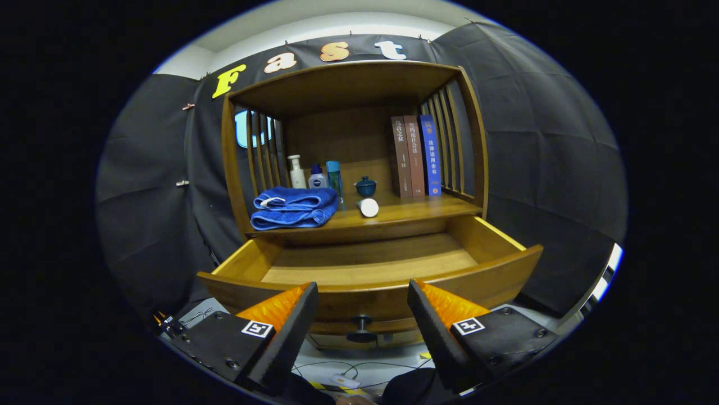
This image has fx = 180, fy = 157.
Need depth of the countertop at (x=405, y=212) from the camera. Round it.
approx. 15 in
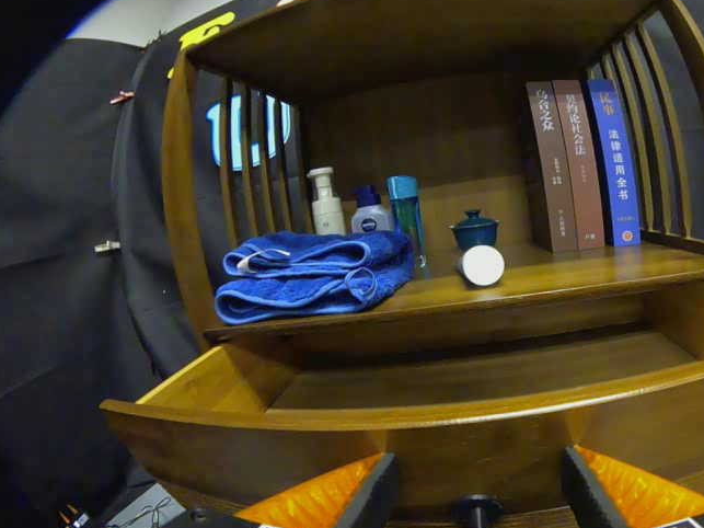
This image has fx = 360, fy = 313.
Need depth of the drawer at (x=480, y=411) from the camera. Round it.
approx. 5 in
